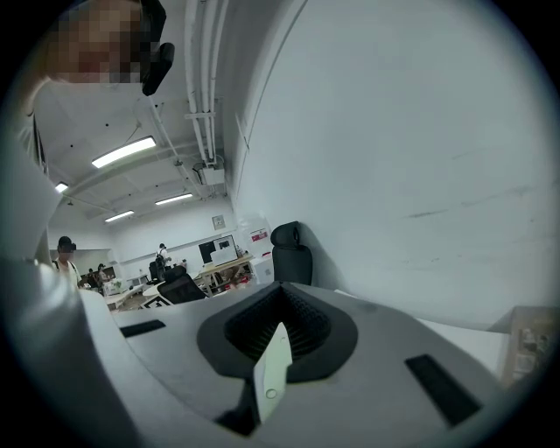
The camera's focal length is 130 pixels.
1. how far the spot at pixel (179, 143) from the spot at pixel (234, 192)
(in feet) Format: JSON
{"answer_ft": 6.6}
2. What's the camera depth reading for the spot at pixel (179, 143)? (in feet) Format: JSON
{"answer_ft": 8.1}
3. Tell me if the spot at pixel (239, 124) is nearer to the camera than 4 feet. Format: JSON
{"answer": false}
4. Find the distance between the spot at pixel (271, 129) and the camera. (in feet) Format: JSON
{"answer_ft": 2.8}
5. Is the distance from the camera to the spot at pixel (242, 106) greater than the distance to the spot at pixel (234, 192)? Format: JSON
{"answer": false}
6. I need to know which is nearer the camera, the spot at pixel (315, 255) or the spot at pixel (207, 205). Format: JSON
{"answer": "spot at pixel (315, 255)"}
